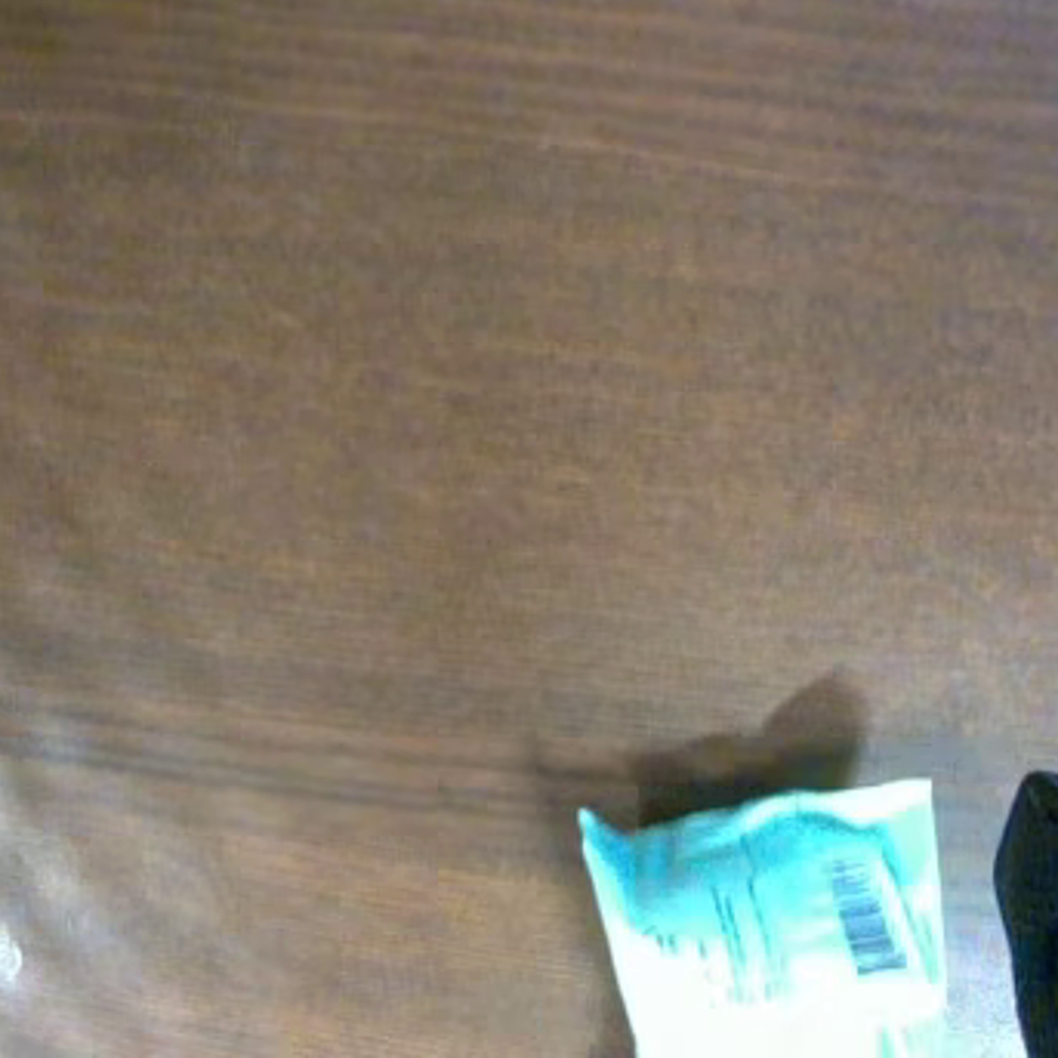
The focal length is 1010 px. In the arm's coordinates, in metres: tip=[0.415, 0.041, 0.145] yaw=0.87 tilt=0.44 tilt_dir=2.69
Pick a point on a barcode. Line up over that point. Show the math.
Barcode: pixel (859, 905)
Going straight down, the gripper lands at: (505, 624)
Error right in the picture: about 0.078 m
Error up in the picture: about -0.054 m
Picture right, in the arm's axes = (cos(yaw), sin(yaw)) = (cos(0.87), sin(0.87)) = (0.645, 0.764)
Picture up, in the arm's axes = (-sin(yaw), cos(yaw)) = (-0.764, 0.645)
Move = error right * picture right + error up * picture up = 0.078 * (0.645, 0.764) + (-0.054) * (-0.764, 0.645) = (0.092, 0.025) m
New position = tip + move = (0.415, 0.041) + (0.092, 0.025) = (0.507, 0.066) m
Distance to move = sqrt(0.092^2 + 0.025^2) = 0.095 m
Lined up before moving (within 0.02 m)? 0.095 >= 0.02, so no
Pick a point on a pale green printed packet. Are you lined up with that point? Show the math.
Pale green printed packet: pixel (763, 899)
Going straight down, the gripper lands at: (505, 624)
Error right in the picture: about 0.058 m
Error up in the picture: about -0.053 m
Picture right, in the arm's axes = (cos(yaw), sin(yaw)) = (cos(0.87), sin(0.87)) = (0.645, 0.764)
Picture up, in the arm's axes = (-sin(yaw), cos(yaw)) = (-0.764, 0.645)
Move = error right * picture right + error up * picture up = 0.058 * (0.645, 0.764) + (-0.053) * (-0.764, 0.645) = (0.078, 0.010) m
New position = tip + move = (0.415, 0.041) + (0.078, 0.010) = (0.493, 0.051) m
Distance to move = sqrt(0.078^2 + 0.010^2) = 0.079 m
Lined up (within 0.02 m)? 0.079 >= 0.02, so no
